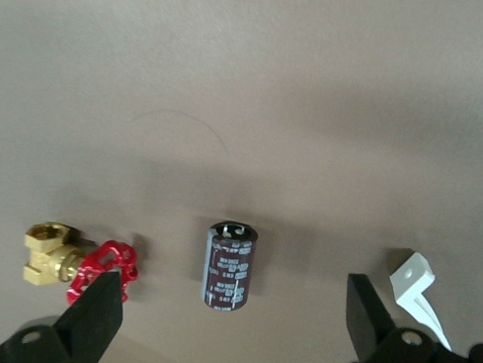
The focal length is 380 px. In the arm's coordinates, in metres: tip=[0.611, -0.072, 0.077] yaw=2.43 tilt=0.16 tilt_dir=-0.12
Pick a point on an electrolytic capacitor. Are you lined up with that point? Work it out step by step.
Electrolytic capacitor: at (227, 267)
Spot straight below the gripper: (255, 232)
Error right in the image ≈ -0.015 m
Error up in the image ≈ -0.016 m
Image right, in the arm's axes = (cos(yaw), sin(yaw)) = (cos(2.43), sin(2.43)) = (-0.757, 0.653)
Image up, in the arm's axes = (-sin(yaw), cos(yaw)) = (-0.653, -0.757)
Move = error right × image right + error up × image up = -0.015 × (-0.757, 0.653) + (-0.016) × (-0.653, -0.757) = (0.022, 0.002) m
Target = tip + move = (0.611, -0.072) + (0.022, 0.002) = (0.633, -0.070) m
Distance to move = √(0.022² + 0.002²) = 0.022 m
Lined up (within 0.02 m)? 0.022 ≥ 0.02, so no
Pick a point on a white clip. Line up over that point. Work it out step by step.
White clip: at (413, 277)
Spot straight below the gripper: (255, 232)
Error right in the image ≈ 0.091 m
Error up in the image ≈ -0.021 m
Image right, in the arm's axes = (cos(yaw), sin(yaw)) = (cos(2.43), sin(2.43)) = (-0.757, 0.653)
Image up, in the arm's axes = (-sin(yaw), cos(yaw)) = (-0.653, -0.757)
Move = error right × image right + error up × image up = 0.091 × (-0.757, 0.653) + (-0.021) × (-0.653, -0.757) = (-0.055, 0.075) m
Target = tip + move = (0.611, -0.072) + (-0.055, 0.075) = (0.556, 0.003) m
Distance to move = √((-0.055)² + 0.075²) = 0.093 m
Lined up before moving (within 0.02 m)? 0.093 ≥ 0.02, so no
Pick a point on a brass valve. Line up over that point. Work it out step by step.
Brass valve: at (50, 254)
Spot straight below the gripper: (255, 232)
Error right in the image ≈ -0.133 m
Error up in the image ≈ -0.017 m
Image right, in the arm's axes = (cos(yaw), sin(yaw)) = (cos(2.43), sin(2.43)) = (-0.757, 0.653)
Image up, in the arm's axes = (-sin(yaw), cos(yaw)) = (-0.653, -0.757)
Move = error right × image right + error up × image up = -0.133 × (-0.757, 0.653) + (-0.017) × (-0.653, -0.757) = (0.112, -0.074) m
Target = tip + move = (0.611, -0.072) + (0.112, -0.074) = (0.723, -0.146) m
Distance to move = √(0.112² + (-0.074)²) = 0.134 m
Lined up before moving (within 0.02 m)? 0.134 ≥ 0.02, so no
